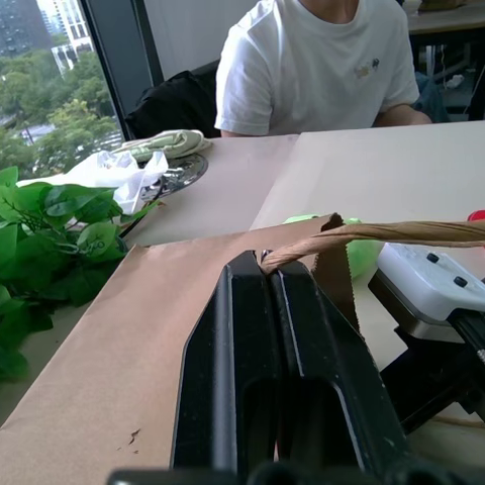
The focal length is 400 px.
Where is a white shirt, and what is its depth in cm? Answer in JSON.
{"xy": [296, 73], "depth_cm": 82.5}
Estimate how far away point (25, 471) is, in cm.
14.2
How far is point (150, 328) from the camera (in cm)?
18.0
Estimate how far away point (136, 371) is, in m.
0.162
